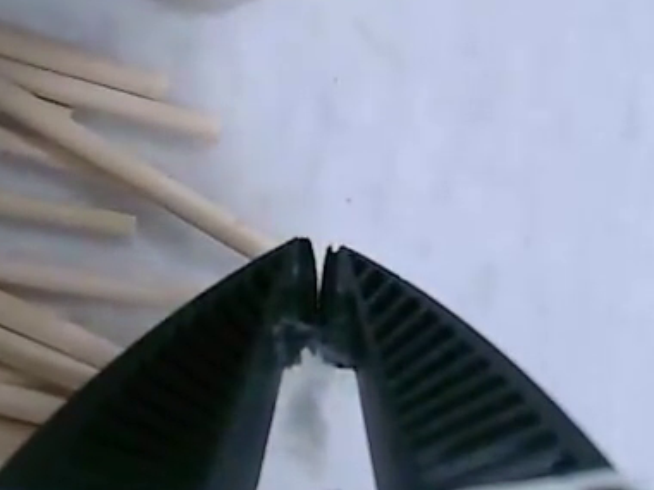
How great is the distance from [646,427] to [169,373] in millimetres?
127

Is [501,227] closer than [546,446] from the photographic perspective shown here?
No

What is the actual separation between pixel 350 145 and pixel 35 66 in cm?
7.1

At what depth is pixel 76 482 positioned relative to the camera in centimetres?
8.9

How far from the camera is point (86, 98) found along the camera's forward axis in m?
0.170

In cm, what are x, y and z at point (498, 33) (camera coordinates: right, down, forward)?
(4.2, -5.2, 18.5)

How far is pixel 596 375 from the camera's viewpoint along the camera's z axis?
0.184 m

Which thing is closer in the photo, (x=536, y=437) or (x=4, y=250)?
(x=536, y=437)

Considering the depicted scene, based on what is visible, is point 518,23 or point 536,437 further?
point 518,23

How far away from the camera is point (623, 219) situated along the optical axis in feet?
0.613

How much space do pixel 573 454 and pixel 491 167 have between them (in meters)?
0.103

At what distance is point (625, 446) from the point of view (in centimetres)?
18.4

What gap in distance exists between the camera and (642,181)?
0.188 metres

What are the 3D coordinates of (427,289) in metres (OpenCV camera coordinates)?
(0.023, 0.010, 0.180)

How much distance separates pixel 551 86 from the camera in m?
0.186

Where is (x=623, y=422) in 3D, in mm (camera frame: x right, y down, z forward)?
(70, 42, 185)

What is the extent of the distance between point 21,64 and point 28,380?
67 mm

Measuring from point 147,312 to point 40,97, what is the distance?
52 millimetres

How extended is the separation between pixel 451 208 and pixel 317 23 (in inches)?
2.14

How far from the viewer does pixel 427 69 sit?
0.182 meters

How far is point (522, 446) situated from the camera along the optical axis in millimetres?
92
